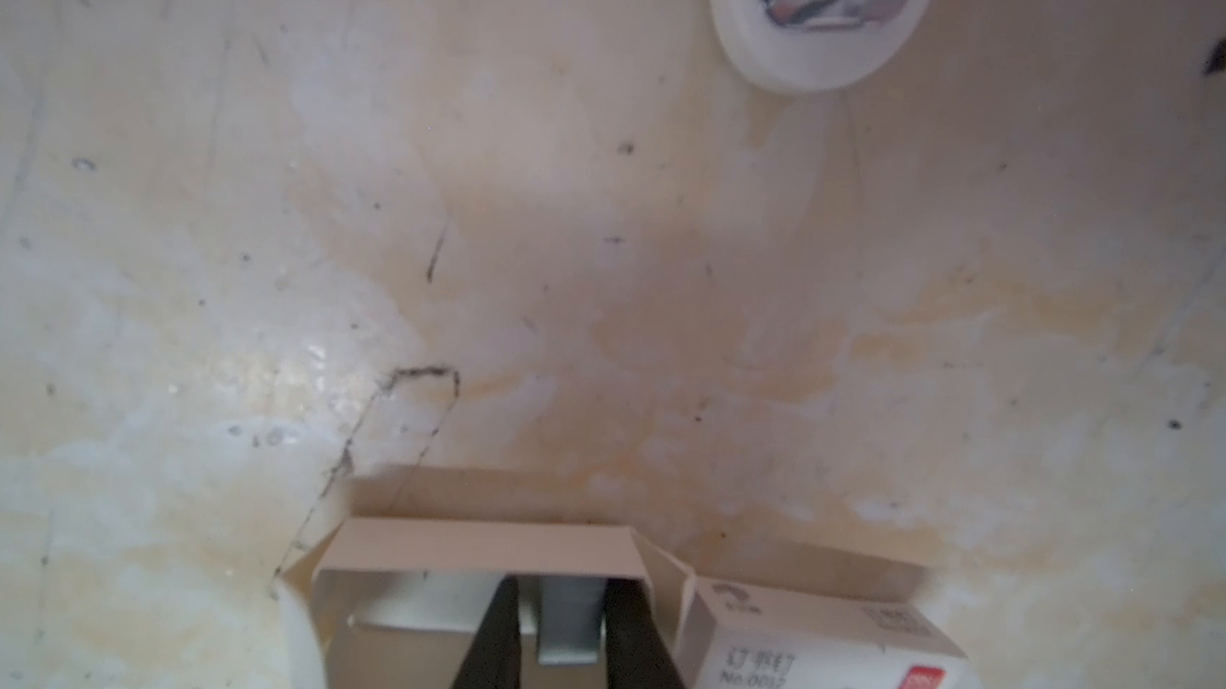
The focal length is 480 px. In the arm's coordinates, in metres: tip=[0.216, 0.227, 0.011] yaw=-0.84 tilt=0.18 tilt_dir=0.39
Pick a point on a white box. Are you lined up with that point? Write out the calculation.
White box: pixel (814, 678)
Going straight down, the gripper lands at: (554, 609)
Error right in the image ≈ 0.048 m
Error up in the image ≈ -0.008 m
Image right, in the arm's axes = (cos(yaw), sin(yaw)) = (cos(-0.84), sin(-0.84)) = (0.667, -0.745)
Image up, in the arm's axes = (-sin(yaw), cos(yaw)) = (0.745, 0.667)
Move = error right × image right + error up × image up = 0.048 × (0.667, -0.745) + (-0.008) × (0.745, 0.667) = (0.026, -0.041) m
New position = tip + move = (0.216, 0.227) + (0.026, -0.041) = (0.242, 0.186) m
Length of the move = √(0.026² + (-0.041)²) = 0.049 m
Lined up (within 0.02 m)? 0.049 ≥ 0.02, so no
